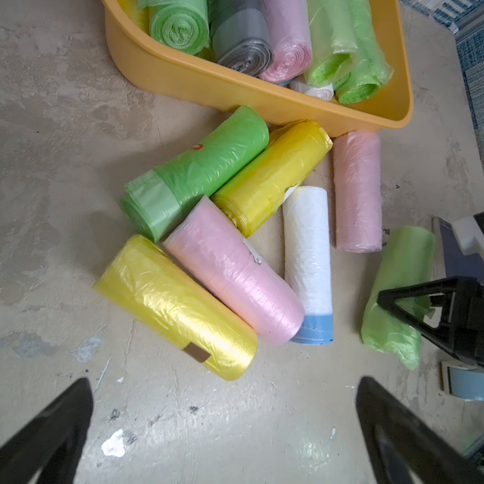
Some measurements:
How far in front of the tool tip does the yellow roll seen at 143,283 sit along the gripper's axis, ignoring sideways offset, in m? 0.089
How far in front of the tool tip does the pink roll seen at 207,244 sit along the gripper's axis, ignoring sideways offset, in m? 0.118
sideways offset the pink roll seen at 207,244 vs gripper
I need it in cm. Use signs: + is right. -1.4
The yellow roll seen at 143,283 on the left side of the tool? yes
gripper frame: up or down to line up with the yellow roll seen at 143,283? down
